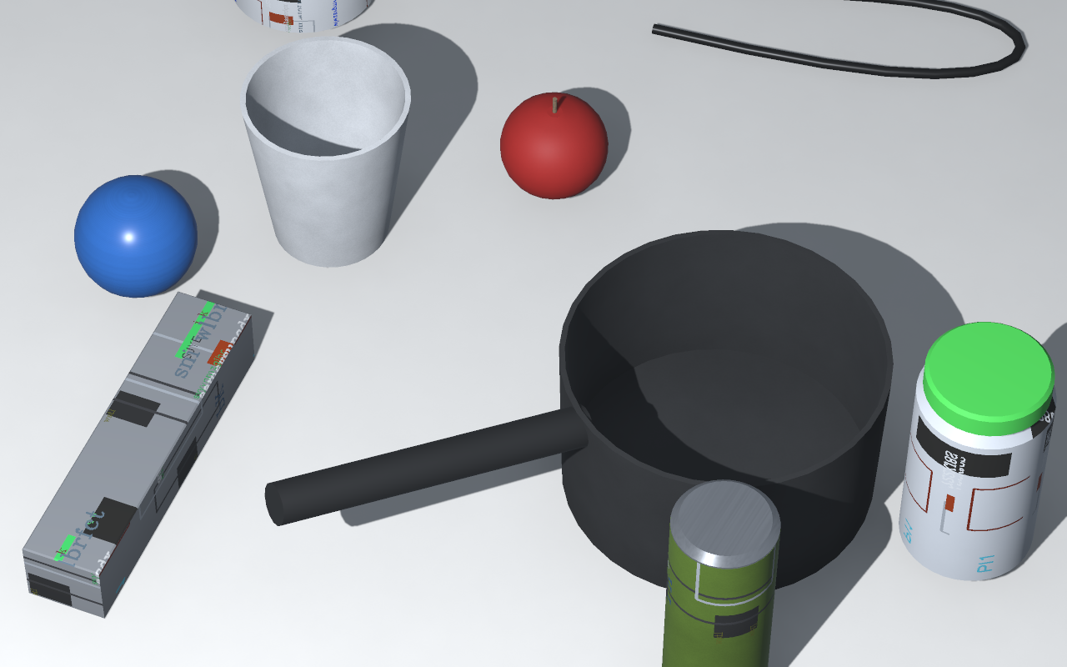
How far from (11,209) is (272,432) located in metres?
0.218

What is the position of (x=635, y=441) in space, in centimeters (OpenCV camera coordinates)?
(5.4, 5.7, 205.4)

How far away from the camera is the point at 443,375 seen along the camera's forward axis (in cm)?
208.7

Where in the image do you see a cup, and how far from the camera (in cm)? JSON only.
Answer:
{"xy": [326, 120], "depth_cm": 214.2}

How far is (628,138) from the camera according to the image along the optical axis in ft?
7.213

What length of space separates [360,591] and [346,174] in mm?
227

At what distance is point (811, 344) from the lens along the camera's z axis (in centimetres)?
206.4

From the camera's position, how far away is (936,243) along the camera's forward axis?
2150 mm

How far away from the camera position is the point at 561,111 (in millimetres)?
2136

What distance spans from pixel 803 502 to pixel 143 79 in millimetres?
510

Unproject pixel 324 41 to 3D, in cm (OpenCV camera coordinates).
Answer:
(-11.3, -15.8, 210.5)

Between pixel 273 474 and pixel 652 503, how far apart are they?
8.62 inches

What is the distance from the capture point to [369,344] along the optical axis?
6.891 feet

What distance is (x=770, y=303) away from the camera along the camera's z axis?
205.9cm

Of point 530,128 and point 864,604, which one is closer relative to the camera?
point 864,604

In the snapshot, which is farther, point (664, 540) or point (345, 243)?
point (345, 243)

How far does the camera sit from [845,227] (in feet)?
7.077

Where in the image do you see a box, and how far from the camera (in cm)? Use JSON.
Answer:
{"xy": [139, 455], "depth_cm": 200.1}
